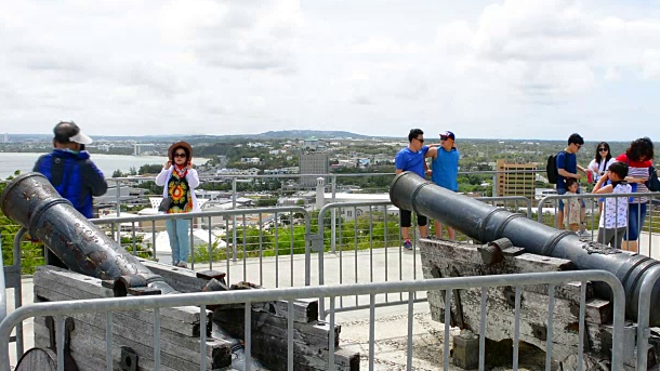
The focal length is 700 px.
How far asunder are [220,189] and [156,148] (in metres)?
14.2

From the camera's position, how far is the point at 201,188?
11005 millimetres

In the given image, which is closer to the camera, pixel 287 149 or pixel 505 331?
pixel 505 331

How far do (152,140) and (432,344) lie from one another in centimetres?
3019

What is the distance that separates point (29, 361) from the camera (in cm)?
440

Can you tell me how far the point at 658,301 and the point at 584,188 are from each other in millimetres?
8226

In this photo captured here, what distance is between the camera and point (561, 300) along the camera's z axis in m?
4.96

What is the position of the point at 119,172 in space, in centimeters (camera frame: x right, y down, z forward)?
(-373, -23, 1246)

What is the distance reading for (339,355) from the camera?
3871mm

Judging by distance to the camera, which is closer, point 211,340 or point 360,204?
point 211,340

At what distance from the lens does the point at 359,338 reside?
6511 mm

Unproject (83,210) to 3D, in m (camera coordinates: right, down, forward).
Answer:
(-2.07, 0.21, 5.91)

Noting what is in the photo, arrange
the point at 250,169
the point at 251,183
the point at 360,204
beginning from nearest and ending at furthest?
the point at 360,204
the point at 251,183
the point at 250,169

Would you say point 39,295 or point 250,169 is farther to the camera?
point 250,169

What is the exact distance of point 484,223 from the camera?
5.94 meters

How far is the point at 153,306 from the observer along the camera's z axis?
2.68 meters

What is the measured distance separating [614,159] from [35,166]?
7.72m

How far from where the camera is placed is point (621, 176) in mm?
8175

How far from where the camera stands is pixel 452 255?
608cm

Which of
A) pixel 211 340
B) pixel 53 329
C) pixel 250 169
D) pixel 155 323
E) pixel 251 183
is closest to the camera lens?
pixel 155 323

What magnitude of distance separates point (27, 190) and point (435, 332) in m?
3.90

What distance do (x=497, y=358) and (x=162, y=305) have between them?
13.0 ft

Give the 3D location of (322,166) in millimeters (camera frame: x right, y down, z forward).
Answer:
(-134, -372, 13408)
